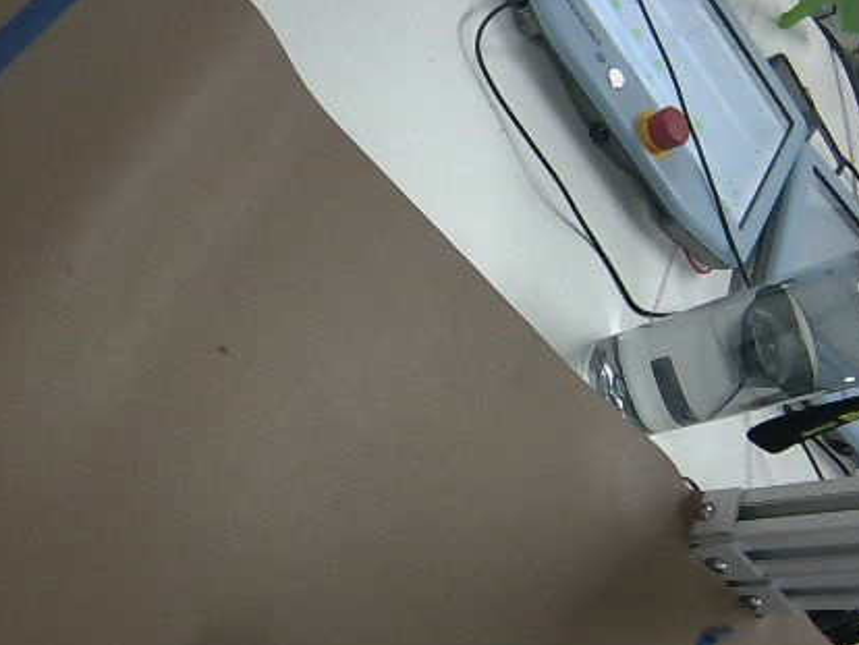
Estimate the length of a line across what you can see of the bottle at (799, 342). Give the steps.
True span ≈ 6.3 cm
Opposite edges: (781, 282), (816, 393)
Span in pixels = √((816 − 781)² + (393 − 282)²) = 116 px
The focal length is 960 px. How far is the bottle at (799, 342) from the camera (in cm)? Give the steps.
Depth = focal length × true span / span in pixels = 960 × 6.3 / 116 = 52.1 cm
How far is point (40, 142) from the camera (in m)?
0.313
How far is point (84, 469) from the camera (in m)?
0.295
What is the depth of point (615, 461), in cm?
44.8
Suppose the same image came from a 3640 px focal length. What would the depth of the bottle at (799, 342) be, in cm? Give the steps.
Depth = focal length × true span / span in pixels = 3640 × 6.3 / 116 = 197.7 cm
